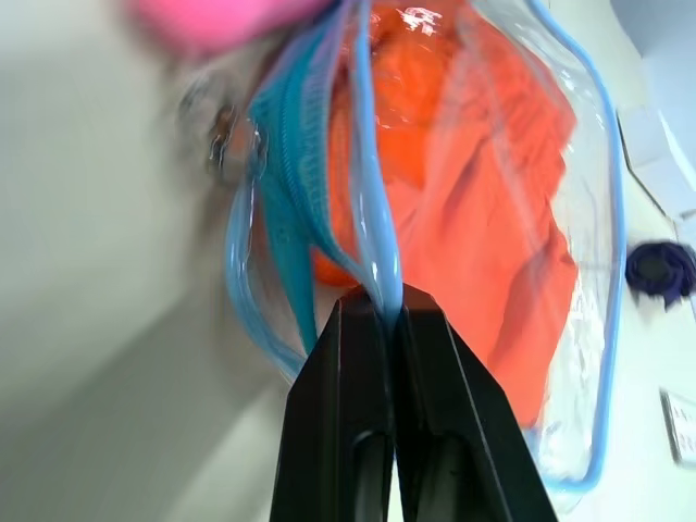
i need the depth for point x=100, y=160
11.9 cm

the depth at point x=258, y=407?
13.1 cm

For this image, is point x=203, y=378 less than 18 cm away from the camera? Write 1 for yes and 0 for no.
1

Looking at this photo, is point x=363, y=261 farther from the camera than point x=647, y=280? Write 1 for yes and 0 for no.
0

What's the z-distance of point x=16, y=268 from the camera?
10.1 cm

